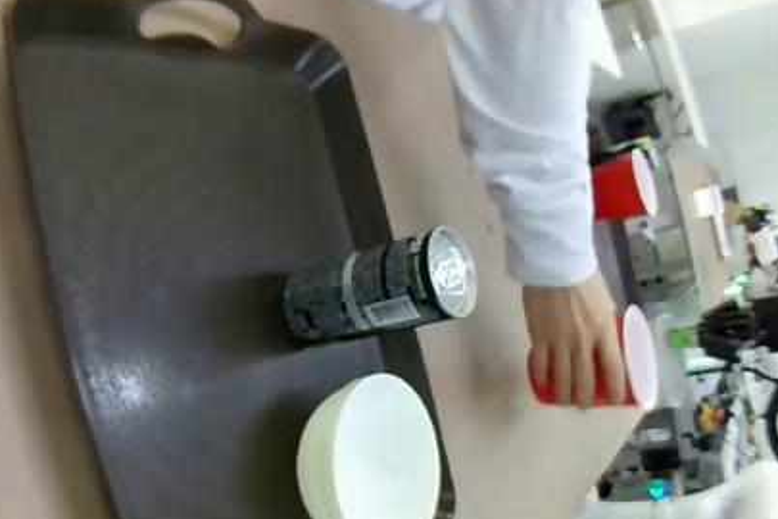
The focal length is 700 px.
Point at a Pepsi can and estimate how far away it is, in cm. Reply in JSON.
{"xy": [375, 291], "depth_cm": 38.0}
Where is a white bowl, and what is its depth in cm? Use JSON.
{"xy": [371, 468], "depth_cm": 40.1}
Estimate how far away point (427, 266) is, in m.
0.359
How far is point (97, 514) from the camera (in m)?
0.310
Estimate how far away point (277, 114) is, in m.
0.470
